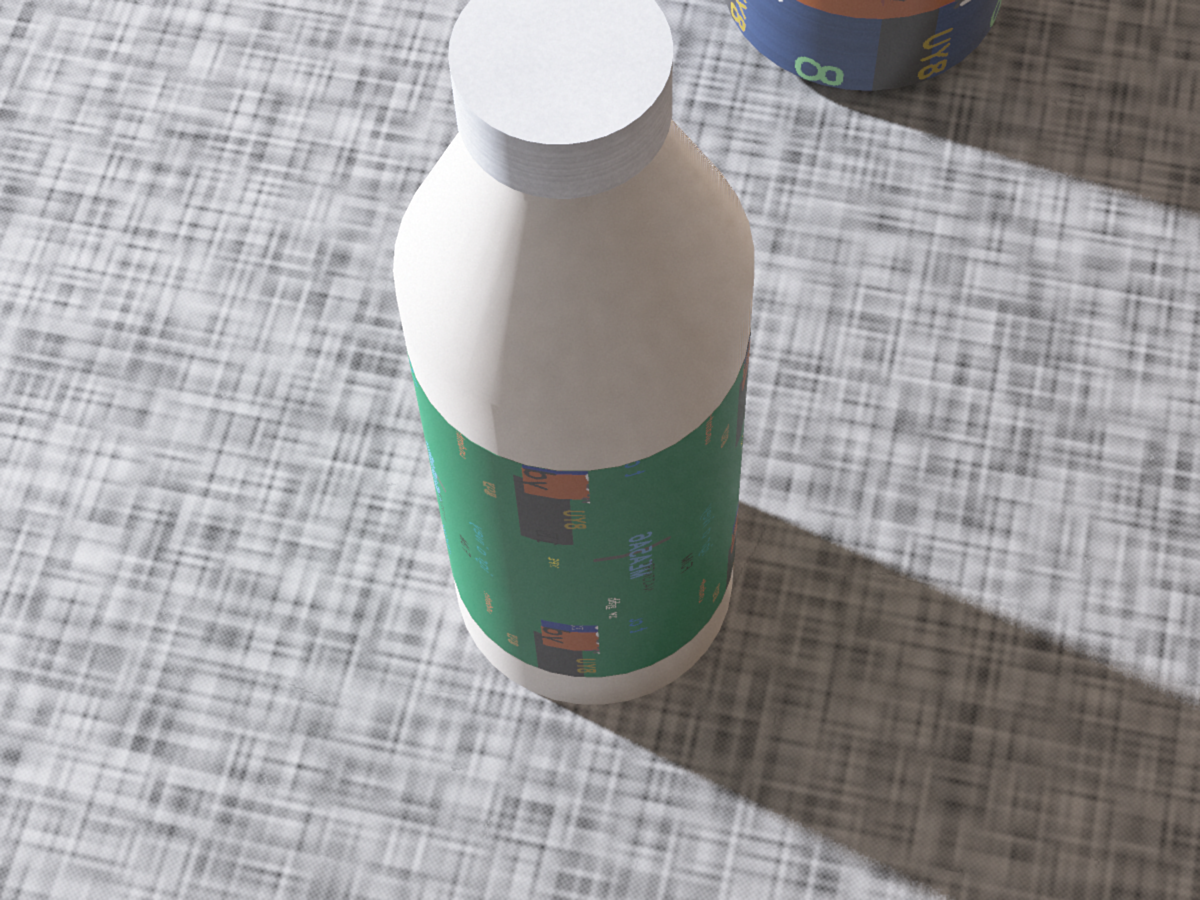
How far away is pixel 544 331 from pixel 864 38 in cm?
18.6

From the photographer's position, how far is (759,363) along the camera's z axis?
1.569 feet

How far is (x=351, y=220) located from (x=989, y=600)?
0.161 m

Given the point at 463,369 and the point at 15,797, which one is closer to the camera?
the point at 463,369

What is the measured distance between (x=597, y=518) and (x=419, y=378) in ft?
0.123

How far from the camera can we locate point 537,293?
0.323m

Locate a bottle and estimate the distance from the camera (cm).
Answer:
(579, 350), 32.8 cm

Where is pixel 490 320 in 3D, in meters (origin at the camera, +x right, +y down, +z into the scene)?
(-0.016, -0.019, 0.329)

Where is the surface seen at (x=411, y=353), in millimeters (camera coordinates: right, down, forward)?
(-29, -15, 354)

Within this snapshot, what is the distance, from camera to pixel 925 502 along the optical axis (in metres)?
0.463

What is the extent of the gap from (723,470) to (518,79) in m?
0.102

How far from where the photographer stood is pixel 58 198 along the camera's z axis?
0.501 m

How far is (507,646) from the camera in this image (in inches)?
16.96

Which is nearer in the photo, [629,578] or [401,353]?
[629,578]

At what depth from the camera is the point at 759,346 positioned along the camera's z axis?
480 millimetres

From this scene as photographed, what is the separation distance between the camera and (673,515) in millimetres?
377

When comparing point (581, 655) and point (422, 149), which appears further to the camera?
point (422, 149)

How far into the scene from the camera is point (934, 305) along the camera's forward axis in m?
0.484
